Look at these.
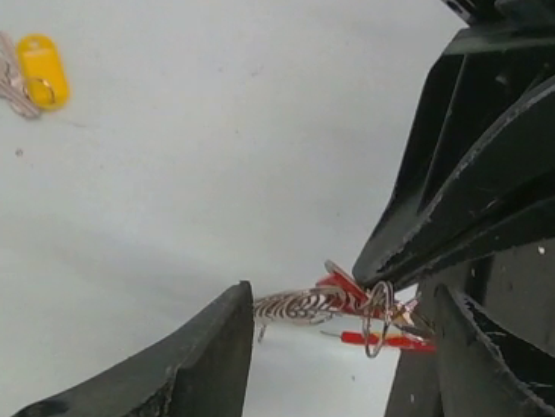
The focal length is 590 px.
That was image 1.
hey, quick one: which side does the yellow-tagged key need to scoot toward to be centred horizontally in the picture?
right
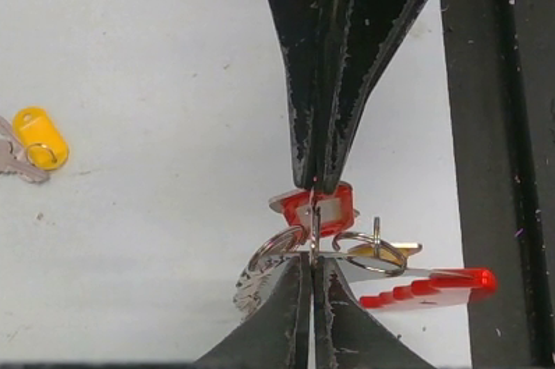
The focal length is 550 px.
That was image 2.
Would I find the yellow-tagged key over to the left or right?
left
